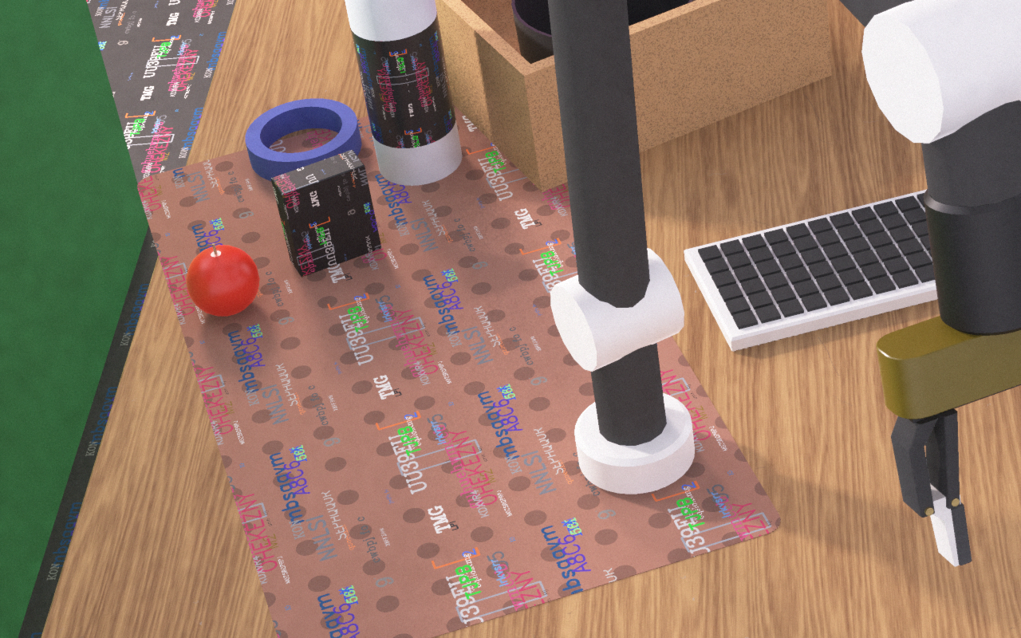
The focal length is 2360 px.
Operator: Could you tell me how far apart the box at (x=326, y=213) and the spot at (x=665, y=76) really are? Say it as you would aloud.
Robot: thirty-two centimetres
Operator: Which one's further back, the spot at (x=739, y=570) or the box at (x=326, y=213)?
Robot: the box at (x=326, y=213)
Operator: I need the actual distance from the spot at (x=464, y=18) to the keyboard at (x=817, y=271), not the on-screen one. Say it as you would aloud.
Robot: forty-one centimetres
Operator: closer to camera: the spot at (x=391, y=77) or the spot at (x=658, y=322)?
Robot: the spot at (x=658, y=322)
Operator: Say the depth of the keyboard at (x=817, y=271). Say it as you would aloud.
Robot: one hundred eighty-nine centimetres
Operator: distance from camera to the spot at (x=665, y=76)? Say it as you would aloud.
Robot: two hundred six centimetres
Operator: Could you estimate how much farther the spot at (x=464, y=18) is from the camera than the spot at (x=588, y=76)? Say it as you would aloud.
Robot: fifty-six centimetres
